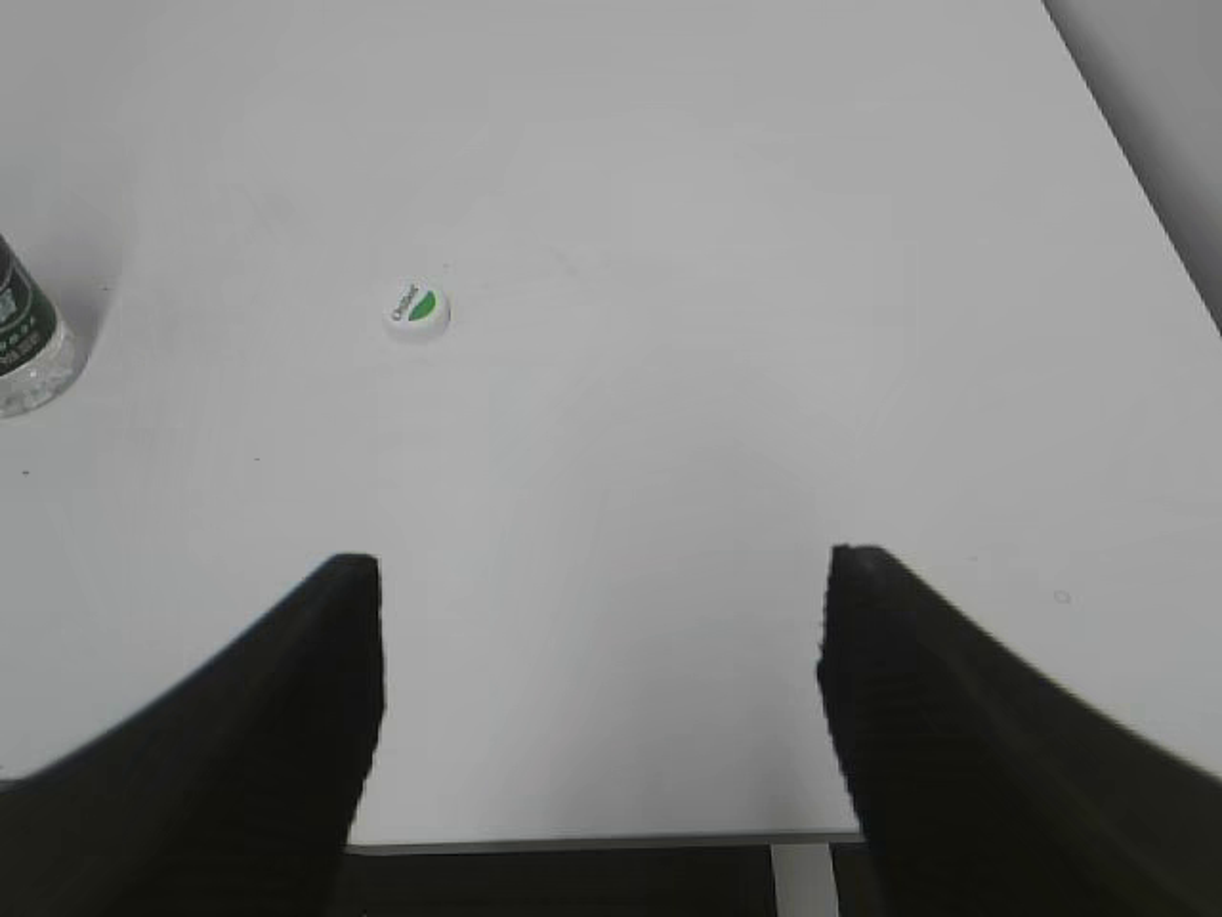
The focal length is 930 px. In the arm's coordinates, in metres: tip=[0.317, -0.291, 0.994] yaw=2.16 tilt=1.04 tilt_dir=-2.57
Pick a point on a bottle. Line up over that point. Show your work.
Bottle: pixel (25, 346)
Going straight down, the gripper lands at: (565, 906)
Error right in the picture ≈ -0.238 m
Error up in the picture ≈ 0.219 m
Picture right, in the arm's axes = (cos(yaw), sin(yaw)) = (cos(2.16), sin(2.16)) = (-0.556, 0.831)
Picture up, in the arm's axes = (-sin(yaw), cos(yaw)) = (-0.831, -0.556)
Move = error right × picture right + error up × picture up = -0.238 × (-0.556, 0.831) + 0.219 × (-0.831, -0.556) = (-0.050, -0.320) m
New position = tip + move = (0.317, -0.291) + (-0.050, -0.320) = (0.267, -0.611) m
Length of the move = √((-0.050)² + (-0.320)²) = 0.324 m
Already lined up (within 0.02 m)? 0.324 ≥ 0.02, so no
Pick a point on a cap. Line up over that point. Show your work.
Cap: pixel (419, 308)
Going straight down, the gripper lands at: (565, 906)
Error right in the picture ≈ -0.075 m
Error up in the picture ≈ 0.262 m
Picture right, in the arm's axes = (cos(yaw), sin(yaw)) = (cos(2.16), sin(2.16)) = (-0.556, 0.831)
Picture up, in the arm's axes = (-sin(yaw), cos(yaw)) = (-0.831, -0.556)
Move = error right × picture right + error up × picture up = -0.075 × (-0.556, 0.831) + 0.262 × (-0.831, -0.556) = (-0.176, -0.208) m
New position = tip + move = (0.317, -0.291) + (-0.176, -0.208) = (0.141, -0.499) m
Length of the move = √((-0.176)² + (-0.208)²) = 0.272 m
Already lined up (within 0.02 m)? 0.272 ≥ 0.02, so no
